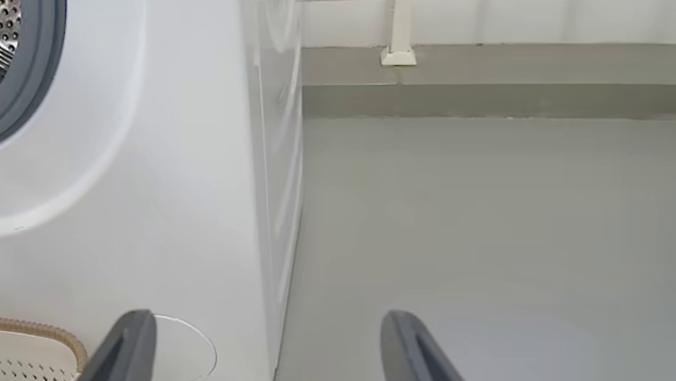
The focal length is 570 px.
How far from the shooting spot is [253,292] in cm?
49.2

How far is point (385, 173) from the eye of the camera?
3.308 ft

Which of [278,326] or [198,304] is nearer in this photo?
[198,304]

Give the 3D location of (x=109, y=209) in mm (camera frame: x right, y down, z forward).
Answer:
(-187, 16, 450)

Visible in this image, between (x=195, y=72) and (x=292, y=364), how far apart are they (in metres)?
0.369

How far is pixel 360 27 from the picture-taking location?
1280 mm

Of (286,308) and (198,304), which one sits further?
(286,308)

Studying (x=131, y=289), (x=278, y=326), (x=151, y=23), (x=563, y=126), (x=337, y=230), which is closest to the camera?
(x=151, y=23)

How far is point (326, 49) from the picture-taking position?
131.3cm

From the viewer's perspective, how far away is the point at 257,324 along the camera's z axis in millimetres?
514

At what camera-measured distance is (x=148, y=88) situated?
39.5 cm

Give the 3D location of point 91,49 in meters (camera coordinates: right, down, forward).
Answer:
(-0.176, -0.100, 0.396)

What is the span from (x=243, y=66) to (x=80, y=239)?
21.6 cm

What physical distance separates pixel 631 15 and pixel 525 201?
0.635 meters

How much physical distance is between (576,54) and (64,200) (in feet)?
3.747

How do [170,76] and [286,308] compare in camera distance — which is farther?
[286,308]

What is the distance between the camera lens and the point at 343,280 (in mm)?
762

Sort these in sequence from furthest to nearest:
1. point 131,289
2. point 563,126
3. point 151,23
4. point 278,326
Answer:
point 563,126 → point 278,326 → point 131,289 → point 151,23

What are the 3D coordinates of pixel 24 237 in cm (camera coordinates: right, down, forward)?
(-27.5, 4.1, 47.0)

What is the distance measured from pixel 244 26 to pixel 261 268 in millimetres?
200

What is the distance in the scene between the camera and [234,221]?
452mm

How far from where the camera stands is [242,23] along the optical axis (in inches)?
14.70

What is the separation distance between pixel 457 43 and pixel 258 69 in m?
1.006
